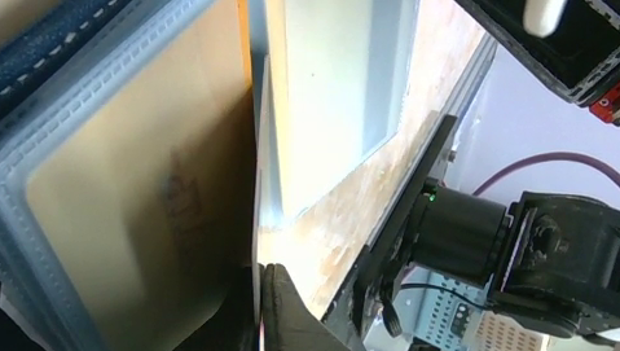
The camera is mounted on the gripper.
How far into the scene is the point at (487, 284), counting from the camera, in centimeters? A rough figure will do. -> ~39 cm
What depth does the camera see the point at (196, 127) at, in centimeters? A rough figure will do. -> ~10 cm
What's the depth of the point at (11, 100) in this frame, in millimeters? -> ~67 mm
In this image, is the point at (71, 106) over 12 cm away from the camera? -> no
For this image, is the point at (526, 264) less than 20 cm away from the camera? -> no
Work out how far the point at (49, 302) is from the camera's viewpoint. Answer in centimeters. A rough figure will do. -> ~8 cm
